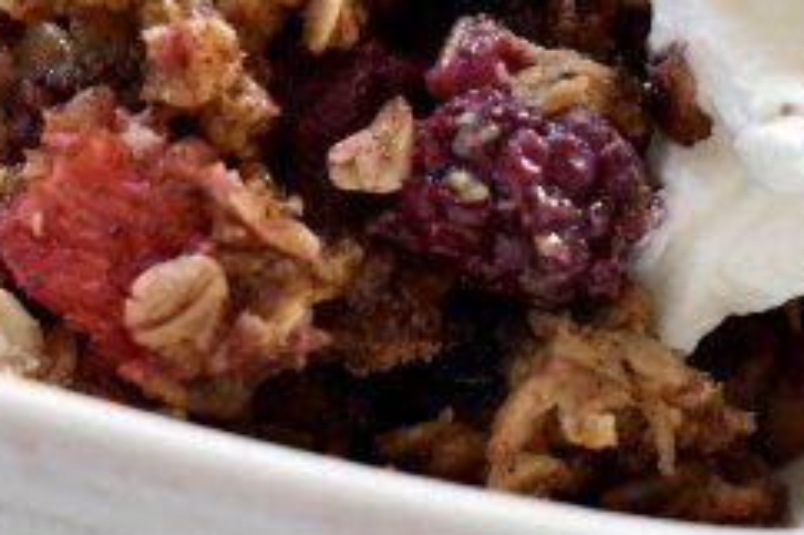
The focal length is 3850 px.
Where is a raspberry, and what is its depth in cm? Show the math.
Position in the image: (101, 214)
Edges: (61, 317), (141, 121)
Size in the image = √((141 - 61)² + (317 - 121)²) = 212 px
Real size ≈ 1.3 cm
Distance from the camera = focal length × real size / size in the image = 3850 × 1.3 / 212 = 23.6 cm
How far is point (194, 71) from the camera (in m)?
0.245
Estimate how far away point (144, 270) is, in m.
0.241
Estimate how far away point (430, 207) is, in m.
0.243
